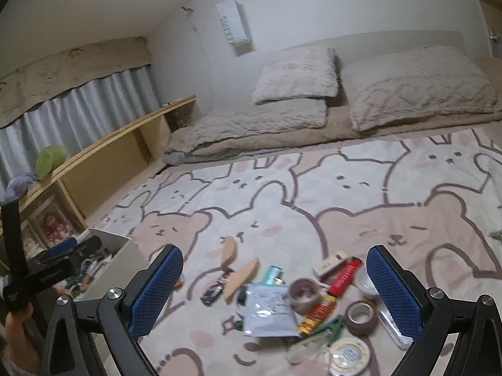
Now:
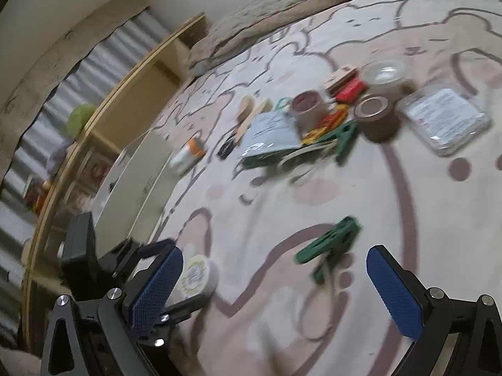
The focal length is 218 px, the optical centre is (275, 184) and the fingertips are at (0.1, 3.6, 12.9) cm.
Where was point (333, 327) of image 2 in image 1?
out of view
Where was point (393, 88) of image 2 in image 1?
[378, 296]
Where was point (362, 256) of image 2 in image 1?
out of view
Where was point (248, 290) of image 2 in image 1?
out of view
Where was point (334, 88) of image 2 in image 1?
[326, 274]
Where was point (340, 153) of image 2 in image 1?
[330, 341]
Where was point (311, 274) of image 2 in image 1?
out of view
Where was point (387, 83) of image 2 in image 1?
[375, 292]
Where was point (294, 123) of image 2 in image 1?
[291, 308]
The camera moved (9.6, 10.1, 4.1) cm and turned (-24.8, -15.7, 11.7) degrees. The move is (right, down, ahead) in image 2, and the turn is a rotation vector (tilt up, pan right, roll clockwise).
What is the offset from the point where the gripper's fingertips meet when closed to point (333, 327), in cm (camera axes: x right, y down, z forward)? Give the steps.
In image 1: out of view, so can't triangulate
Estimated depth ≈ 11.4 cm
Right of the camera ≈ 3.7 cm
Down from the camera ≈ 9.2 cm
From the fingertips = (right, down, depth) - fingertips = (3.7, 9.2, 11.4) - (0.1, 3.6, 12.9) = (3.6, 5.6, -1.5) cm
Between the fingers? no
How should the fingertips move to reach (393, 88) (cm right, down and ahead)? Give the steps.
In image 1: (378, 296)
Lens distortion: too large to triangulate
Estimated depth ≈ 17.9 cm
Right of the camera ≈ 11.8 cm
Down from the camera ≈ -9.6 cm
From the fingertips = (right, down, depth) - fingertips = (11.8, -9.6, 17.9) - (0.1, 3.6, 12.9) = (11.7, -13.2, 5.0) cm
Between the fingers? no
